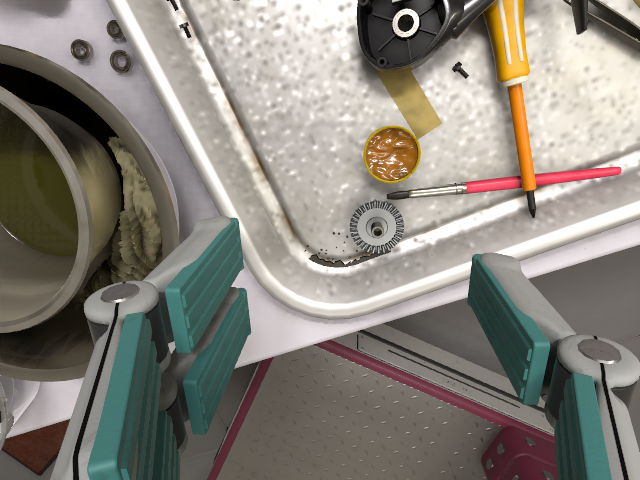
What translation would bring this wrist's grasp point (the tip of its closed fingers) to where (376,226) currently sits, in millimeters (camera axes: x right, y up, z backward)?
(19, 25, -92)

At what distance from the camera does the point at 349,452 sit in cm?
91.8

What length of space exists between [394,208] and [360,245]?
2.8 centimetres

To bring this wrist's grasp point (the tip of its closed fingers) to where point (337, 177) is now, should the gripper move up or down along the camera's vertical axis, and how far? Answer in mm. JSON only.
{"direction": "up", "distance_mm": 54}

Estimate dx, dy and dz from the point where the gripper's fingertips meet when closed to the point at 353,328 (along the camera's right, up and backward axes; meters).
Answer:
(0.011, -0.039, -0.144)

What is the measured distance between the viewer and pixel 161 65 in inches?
8.56

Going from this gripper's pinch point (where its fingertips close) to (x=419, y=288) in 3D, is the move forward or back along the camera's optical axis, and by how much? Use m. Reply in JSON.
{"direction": "forward", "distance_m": 0.108}

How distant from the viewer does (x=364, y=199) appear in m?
0.247

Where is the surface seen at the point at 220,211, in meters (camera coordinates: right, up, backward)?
(-0.055, 0.016, -0.235)

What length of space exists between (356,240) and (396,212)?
0.027 m

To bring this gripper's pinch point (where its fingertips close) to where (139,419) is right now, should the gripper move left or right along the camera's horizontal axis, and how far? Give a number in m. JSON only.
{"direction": "left", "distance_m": 0.039}

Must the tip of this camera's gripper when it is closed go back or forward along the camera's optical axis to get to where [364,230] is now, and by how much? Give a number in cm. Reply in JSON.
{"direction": "forward", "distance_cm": 10.4}

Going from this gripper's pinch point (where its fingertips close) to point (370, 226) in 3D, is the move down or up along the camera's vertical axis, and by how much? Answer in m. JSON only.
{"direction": "up", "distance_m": 0.026}

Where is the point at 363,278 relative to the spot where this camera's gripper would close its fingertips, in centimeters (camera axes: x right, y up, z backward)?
(1.5, -0.5, -12.3)

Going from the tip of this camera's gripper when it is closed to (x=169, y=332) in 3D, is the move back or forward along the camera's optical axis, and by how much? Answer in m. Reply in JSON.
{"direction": "back", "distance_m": 0.025}

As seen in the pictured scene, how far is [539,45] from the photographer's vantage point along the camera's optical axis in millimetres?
217

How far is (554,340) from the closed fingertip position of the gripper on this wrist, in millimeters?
54

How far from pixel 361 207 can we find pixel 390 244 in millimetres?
26

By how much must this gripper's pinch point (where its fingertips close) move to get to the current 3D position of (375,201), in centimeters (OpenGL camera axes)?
(1.9, 3.9, -9.7)

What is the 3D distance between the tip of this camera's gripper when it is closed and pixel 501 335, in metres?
0.042
